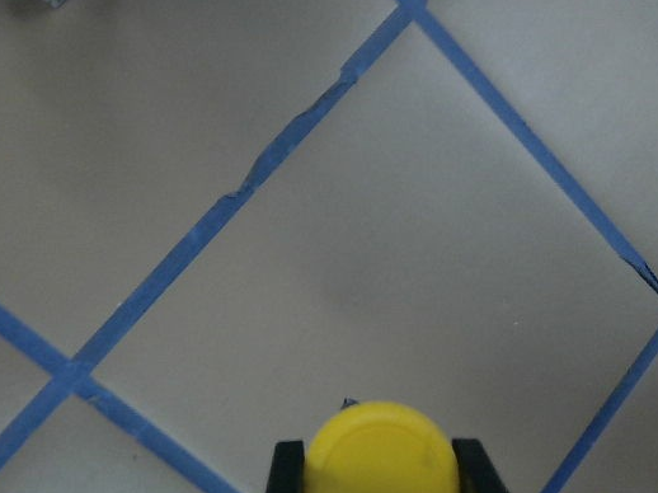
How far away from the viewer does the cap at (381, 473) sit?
14.3 cm
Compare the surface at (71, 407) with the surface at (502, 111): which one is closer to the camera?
The surface at (71, 407)
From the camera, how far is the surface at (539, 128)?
32.3 cm
